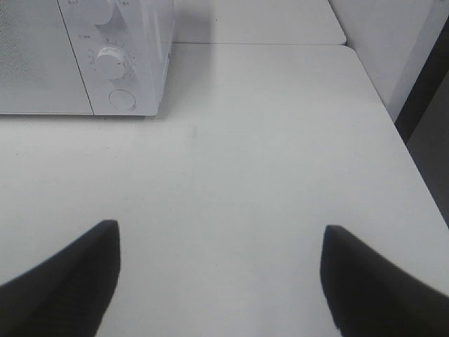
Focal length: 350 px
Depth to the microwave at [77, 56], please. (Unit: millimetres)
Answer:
About 440 millimetres.
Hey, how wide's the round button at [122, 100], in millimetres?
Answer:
Roughly 35 millimetres.
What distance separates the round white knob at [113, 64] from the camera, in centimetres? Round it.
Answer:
It's 43 centimetres away.
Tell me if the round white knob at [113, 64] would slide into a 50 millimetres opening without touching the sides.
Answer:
Yes
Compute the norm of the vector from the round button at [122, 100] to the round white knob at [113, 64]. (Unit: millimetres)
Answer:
It's about 66 millimetres.
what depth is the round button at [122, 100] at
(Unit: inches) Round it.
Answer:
I'd say 19 inches.
